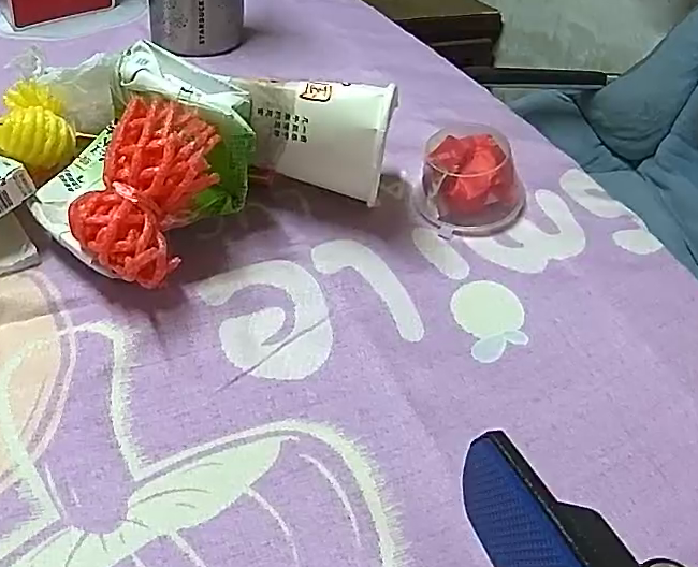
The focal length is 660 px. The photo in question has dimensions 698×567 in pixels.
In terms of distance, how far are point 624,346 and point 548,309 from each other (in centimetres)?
3.9

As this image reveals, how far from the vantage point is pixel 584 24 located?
119.9 centimetres

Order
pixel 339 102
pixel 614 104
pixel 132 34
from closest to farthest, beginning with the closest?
pixel 339 102
pixel 132 34
pixel 614 104

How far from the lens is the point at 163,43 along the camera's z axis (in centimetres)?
46.0

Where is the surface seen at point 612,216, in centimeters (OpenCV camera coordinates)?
(14.5, -3.4, 34.0)

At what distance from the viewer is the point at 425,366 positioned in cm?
26.4

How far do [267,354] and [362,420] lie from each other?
47 mm

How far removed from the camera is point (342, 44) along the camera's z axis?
1.585ft

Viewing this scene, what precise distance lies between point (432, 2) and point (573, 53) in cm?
34.9

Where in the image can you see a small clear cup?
(474, 177)

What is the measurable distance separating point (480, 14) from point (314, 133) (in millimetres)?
1261

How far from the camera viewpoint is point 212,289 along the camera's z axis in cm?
28.0

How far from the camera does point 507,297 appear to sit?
0.295 meters

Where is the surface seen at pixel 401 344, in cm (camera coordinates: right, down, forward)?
(2.2, 2.5, 27.0)

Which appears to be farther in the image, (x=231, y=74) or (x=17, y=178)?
(x=231, y=74)

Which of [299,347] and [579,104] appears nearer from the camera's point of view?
[299,347]

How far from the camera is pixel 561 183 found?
358 millimetres

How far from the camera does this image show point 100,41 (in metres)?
0.472
